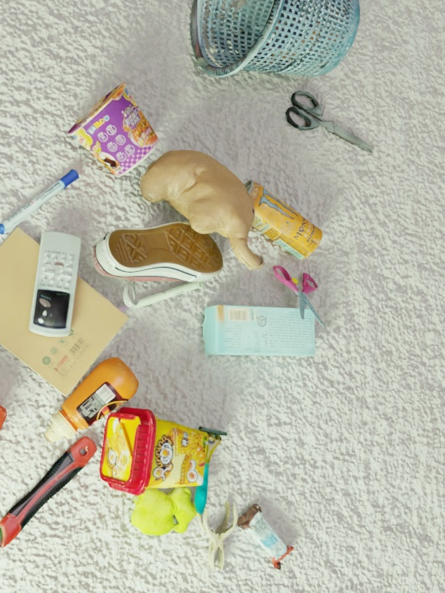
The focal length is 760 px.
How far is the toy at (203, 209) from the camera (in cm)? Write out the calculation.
Opposite edges: (140, 178), (262, 260)
Real size ≈ 21.5 cm
Size in the image = √((262 − 140)² + (260 − 178)²) = 147 px
Depth = focal length × real size ÷ size in the image = 760 × 21.5 ÷ 147 = 111.2 cm
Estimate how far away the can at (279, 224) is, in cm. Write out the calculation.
Opposite edges: (245, 185), (320, 241)
Real size ≈ 14.8 cm
Size in the image = √((320 − 245)² + (241 − 185)²) = 94 px
Depth = focal length × real size ÷ size in the image = 760 × 14.8 ÷ 94 = 119.7 cm
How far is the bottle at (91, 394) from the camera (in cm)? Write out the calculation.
Opposite edges: (48, 441), (126, 364)
Real size ≈ 15.4 cm
Size in the image = √((126 − 48)² + (441 − 364)²) = 110 px
Depth = focal length × real size ÷ size in the image = 760 × 15.4 ÷ 110 = 106.4 cm
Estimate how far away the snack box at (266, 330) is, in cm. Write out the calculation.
Opposite edges: (202, 330), (315, 330)
Real size ≈ 17.4 cm
Size in the image = 315 − 202 = 113 px
Depth = focal length × real size ÷ size in the image = 760 × 17.4 ÷ 113 = 117.0 cm
